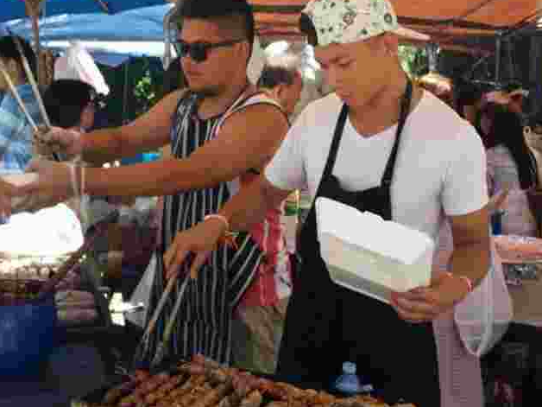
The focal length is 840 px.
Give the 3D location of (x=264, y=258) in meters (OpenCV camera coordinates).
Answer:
(-0.02, 0.19, 2.89)

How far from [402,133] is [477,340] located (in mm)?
1053

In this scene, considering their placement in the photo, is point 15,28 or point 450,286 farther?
point 15,28

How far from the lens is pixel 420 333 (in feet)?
7.79

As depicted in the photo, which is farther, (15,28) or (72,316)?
(15,28)

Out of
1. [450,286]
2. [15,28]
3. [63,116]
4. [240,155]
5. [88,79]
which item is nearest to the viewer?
[450,286]

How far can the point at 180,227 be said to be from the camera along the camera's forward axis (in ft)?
9.49

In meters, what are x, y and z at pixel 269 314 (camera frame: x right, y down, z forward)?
(0.00, 0.39, 2.94)

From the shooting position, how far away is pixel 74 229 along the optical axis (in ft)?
13.7

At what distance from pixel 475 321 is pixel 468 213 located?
87cm

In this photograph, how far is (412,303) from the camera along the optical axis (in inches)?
79.0

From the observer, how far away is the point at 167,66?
4587 mm

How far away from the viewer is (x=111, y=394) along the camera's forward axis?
210 cm

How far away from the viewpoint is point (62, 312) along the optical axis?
121 inches

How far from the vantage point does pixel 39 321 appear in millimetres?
2465

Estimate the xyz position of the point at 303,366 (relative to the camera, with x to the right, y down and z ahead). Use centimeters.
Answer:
(10, 48, 250)

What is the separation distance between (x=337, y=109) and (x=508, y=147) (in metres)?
2.80

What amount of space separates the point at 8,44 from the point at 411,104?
3252 millimetres

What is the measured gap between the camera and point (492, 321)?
3.04 m

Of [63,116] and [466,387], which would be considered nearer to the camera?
[466,387]

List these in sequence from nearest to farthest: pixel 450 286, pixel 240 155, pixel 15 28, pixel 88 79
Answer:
pixel 450 286, pixel 240 155, pixel 88 79, pixel 15 28

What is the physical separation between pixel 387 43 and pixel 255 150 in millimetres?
602

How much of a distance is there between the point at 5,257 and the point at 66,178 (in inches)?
51.3
